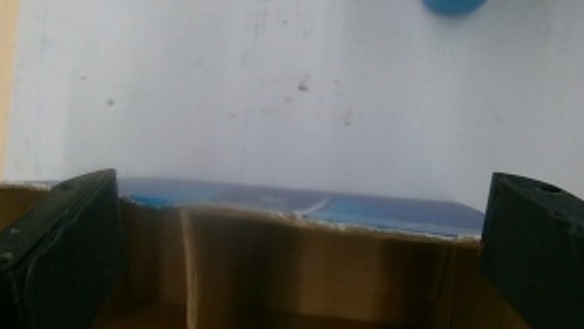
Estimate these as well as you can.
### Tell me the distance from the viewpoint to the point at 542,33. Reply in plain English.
The point at 542,33 has a depth from the camera of 320 millimetres.

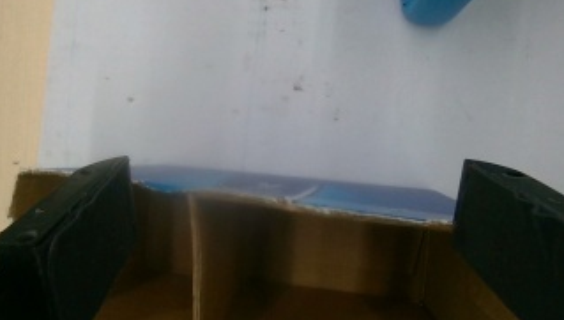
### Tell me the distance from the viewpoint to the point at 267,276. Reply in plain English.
The point at 267,276 has a depth from the camera of 341 millimetres.

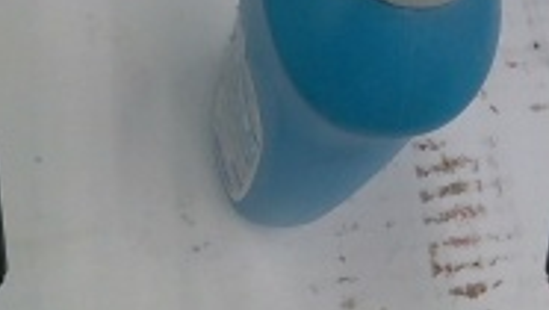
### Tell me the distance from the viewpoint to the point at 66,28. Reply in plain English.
The point at 66,28 has a depth from the camera of 288 millimetres.

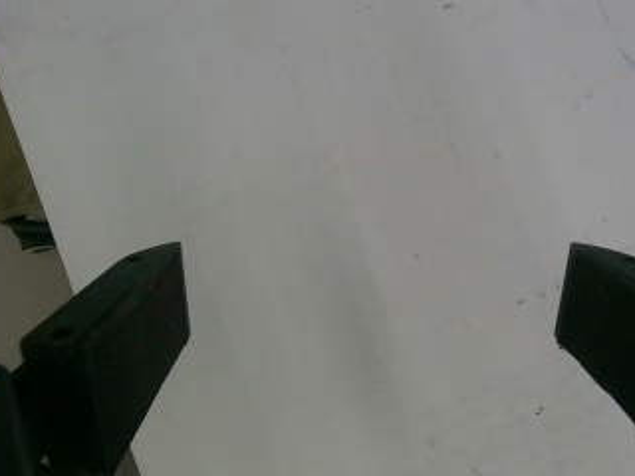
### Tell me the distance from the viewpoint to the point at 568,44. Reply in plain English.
The point at 568,44 has a depth from the camera of 215 millimetres.

